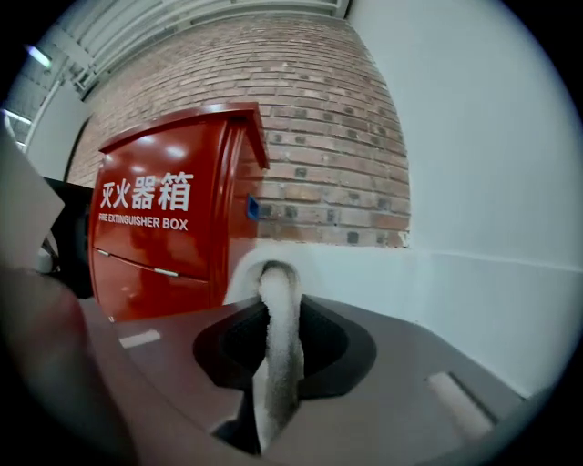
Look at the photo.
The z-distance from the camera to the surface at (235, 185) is 14.4 cm.
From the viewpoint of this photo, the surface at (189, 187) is 13.1 cm away.
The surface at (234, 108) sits 12.3 cm from the camera.
